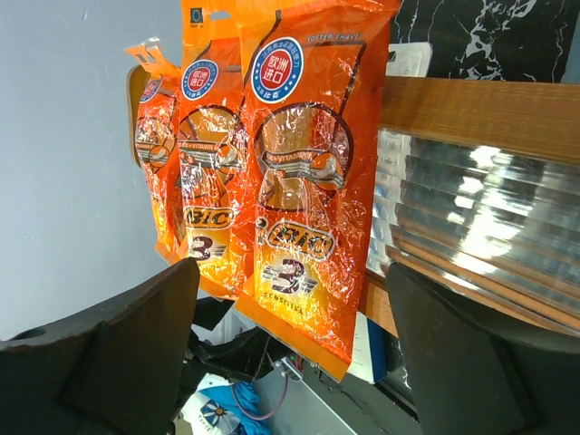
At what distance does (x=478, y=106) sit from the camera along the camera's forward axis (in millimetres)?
112

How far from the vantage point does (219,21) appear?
0.188 meters

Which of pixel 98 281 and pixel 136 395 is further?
pixel 98 281

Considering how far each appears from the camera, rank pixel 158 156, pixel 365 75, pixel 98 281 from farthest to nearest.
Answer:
pixel 98 281 > pixel 158 156 > pixel 365 75

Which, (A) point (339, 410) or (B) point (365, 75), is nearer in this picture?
(B) point (365, 75)

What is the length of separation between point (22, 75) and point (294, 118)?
651 mm

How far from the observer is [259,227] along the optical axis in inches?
6.84

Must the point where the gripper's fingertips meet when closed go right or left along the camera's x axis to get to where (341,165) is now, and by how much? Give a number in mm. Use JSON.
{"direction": "right", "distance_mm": 20}

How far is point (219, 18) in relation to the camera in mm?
192

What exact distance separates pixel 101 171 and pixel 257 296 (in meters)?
0.637

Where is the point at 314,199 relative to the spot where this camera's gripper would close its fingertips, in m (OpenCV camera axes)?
(0.010, -0.028, 0.001)

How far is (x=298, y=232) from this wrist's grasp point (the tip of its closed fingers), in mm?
20

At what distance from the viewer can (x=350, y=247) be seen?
151 mm

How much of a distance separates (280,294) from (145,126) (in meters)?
0.171

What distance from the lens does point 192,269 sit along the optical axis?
140mm

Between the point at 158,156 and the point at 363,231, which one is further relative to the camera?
the point at 158,156

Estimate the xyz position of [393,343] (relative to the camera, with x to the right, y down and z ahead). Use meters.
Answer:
(0.152, 0.184, 0.536)

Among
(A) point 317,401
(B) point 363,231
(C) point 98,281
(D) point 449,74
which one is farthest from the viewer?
(C) point 98,281

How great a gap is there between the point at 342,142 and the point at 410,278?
0.055 metres

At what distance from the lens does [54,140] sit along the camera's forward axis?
632 mm

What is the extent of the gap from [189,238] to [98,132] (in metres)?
0.577

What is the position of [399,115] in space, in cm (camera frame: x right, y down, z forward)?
(4.0, -4.0, 13.5)

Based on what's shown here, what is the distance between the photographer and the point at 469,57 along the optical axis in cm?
39.6

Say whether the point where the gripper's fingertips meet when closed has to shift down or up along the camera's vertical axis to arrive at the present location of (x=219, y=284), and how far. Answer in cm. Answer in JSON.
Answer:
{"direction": "down", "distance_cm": 2.1}

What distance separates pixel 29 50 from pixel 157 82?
480 mm

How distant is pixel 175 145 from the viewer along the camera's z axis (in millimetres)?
265

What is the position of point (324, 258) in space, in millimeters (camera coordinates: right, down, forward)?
(14, 17, 159)
